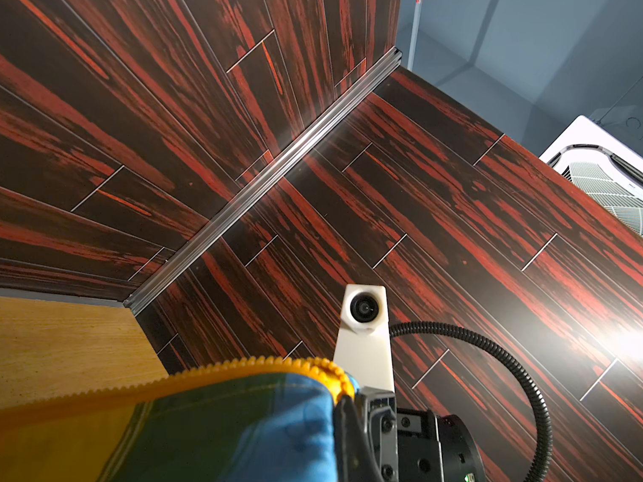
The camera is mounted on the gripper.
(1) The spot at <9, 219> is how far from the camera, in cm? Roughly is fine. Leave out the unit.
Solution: 43
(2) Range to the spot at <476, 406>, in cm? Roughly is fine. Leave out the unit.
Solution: 56
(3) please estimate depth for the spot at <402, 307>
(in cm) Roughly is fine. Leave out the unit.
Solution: 63
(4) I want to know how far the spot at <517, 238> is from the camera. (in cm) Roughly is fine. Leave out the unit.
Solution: 63
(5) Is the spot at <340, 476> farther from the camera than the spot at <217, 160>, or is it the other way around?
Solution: spot at <217, 160>
